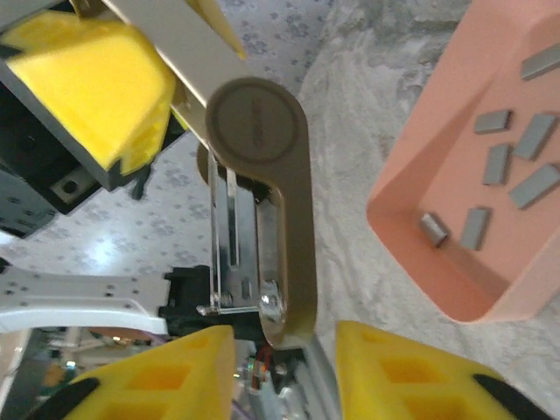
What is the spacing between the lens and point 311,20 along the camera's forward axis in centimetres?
63.6

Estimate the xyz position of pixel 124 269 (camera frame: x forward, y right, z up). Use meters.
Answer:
(0.738, -0.339, -0.129)

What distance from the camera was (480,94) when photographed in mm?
240

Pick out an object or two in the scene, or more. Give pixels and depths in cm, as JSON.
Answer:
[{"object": "tan stapler", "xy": [274, 175], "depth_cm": 8.0}]

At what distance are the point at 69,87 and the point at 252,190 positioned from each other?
55 millimetres

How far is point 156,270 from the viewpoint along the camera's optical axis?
755 millimetres

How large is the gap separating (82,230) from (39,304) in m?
0.332

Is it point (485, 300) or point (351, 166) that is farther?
point (351, 166)

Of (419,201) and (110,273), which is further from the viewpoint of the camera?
(110,273)

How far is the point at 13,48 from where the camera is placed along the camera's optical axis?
93 mm

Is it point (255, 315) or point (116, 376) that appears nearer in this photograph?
point (116, 376)

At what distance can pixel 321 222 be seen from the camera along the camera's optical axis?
424mm

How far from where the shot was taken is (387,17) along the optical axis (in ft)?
1.302

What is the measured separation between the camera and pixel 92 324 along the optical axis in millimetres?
400

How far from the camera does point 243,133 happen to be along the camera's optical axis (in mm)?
80

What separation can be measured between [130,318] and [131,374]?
1.206ft

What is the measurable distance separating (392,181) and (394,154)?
2.1 cm

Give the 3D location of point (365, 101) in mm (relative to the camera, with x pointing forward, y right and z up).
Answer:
(396, 98, 126)
